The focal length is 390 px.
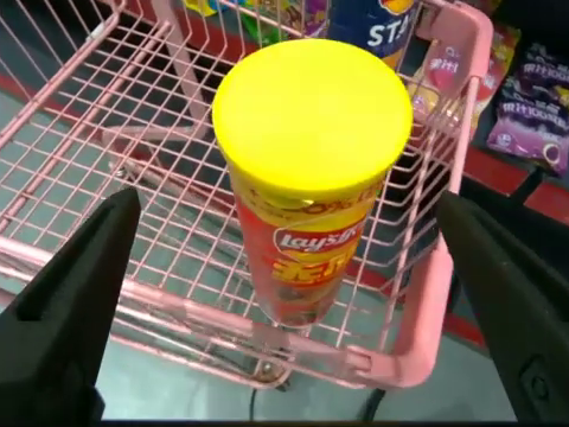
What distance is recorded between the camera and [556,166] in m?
0.530

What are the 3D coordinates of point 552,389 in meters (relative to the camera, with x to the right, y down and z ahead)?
(0.053, 0.035, 0.078)

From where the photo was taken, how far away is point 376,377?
190 mm

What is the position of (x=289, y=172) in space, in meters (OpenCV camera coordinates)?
(0.002, -0.013, 0.122)

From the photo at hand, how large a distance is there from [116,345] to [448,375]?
0.755 meters

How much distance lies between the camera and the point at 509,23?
673mm

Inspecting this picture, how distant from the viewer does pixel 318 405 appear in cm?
85.3

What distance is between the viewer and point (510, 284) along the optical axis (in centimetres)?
9.1

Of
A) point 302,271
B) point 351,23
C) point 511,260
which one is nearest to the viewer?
point 511,260

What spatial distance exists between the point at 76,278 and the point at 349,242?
0.386 ft

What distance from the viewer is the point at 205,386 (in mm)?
827

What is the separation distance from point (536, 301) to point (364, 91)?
85 millimetres

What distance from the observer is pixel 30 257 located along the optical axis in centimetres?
18.3

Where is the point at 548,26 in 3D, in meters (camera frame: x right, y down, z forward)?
(0.432, -0.307, 0.656)

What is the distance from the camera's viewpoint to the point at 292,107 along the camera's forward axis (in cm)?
13.3

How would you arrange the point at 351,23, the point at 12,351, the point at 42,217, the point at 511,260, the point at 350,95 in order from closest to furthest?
the point at 12,351 < the point at 511,260 < the point at 350,95 < the point at 351,23 < the point at 42,217

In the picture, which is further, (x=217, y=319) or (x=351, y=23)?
(x=351, y=23)

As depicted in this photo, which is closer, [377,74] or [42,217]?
[377,74]

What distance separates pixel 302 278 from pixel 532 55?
0.647 metres

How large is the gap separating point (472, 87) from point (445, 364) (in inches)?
31.30

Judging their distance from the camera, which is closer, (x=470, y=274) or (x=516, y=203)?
(x=470, y=274)

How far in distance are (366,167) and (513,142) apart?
508mm

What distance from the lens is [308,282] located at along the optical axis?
201 millimetres
